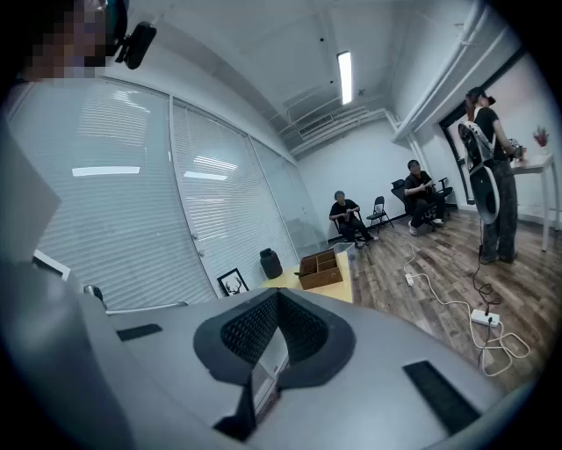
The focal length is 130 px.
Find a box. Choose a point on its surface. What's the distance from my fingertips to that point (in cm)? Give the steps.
Where the fingertips would meet: at (273, 284), depth ~ 10.7 cm
Box: at (320, 267), depth ~ 61.9 cm
Forward = object depth - fingertip depth = 61.9 - 10.7 = 51.2 cm
Right of the fingertips ~ 20.1 cm
Down from the fingertips ~ 16.9 cm
Distance = sqrt(forward**2 + right**2 + down**2) = sqrt(51.2**2 + 20.1**2 + 16.9**2) = 57.5 cm
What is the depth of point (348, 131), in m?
2.821
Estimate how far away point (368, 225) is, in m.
2.950
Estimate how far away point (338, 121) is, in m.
2.563
